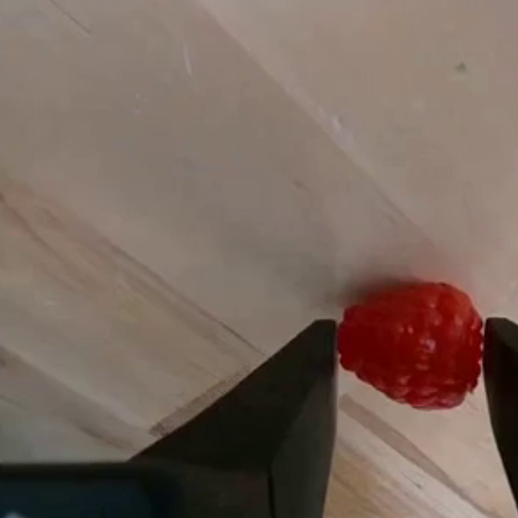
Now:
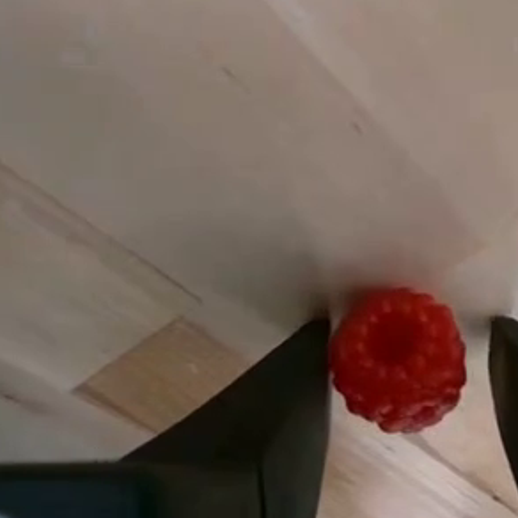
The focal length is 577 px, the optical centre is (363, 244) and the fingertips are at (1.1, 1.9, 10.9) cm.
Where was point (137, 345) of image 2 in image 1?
[206, 390]
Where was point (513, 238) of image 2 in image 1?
out of view
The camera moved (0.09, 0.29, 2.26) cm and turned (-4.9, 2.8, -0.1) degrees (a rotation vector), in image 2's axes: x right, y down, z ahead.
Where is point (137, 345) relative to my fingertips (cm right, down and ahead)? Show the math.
In image 1: (206, 390)
Lens distortion: small
Without the rotation = (206, 390) rotated by (4.9, -2.8, 0.1) degrees = (178, 340)
Parallax in x = 178 - 137 = 41 px
Pixels from centre = 178 - 363 = -185 px
Depth = (focal length × move right - pixels from centre × move ahead) / parallax = (577 × 0.09 - (-185) × 2.26) / 41 = (51.93 - (-418.1)) / 41 = 470.03 / 41 = 11.5 cm
Right of the camera = (x - centre x) × depth / focal length = (137 - 363) × 11.5 / 577 = -4.5 cm
Down from the camera = (y - centre y) × depth / focal length = (345 - 244) × 11.5 / 577 = 2.0 cm
From the fingertips = (right, down, depth) - fingertips = (-4.5, 2.0, 11.5) - (1.1, 1.9, 10.9) = (-5.6, 0.1, 0.6) cm
Between the fingers? no
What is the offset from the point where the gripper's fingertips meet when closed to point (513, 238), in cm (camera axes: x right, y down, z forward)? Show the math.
In image 1: out of view, so can't triangulate
Depth by eye ≈ 9.5 cm
Right of the camera = (x - centre x) × depth / focal length = (513 - 363) × 9.5 / 577 = 2.5 cm
Down from the camera = (y - centre y) × depth / focal length = (238 - 244) × 9.5 / 577 = -0.1 cm
From the fingertips = (right, down, depth) - fingertips = (2.5, -0.1, 9.5) - (1.1, 1.9, 10.9) = (1.4, -2.0, -1.4) cm
Between the fingers? no
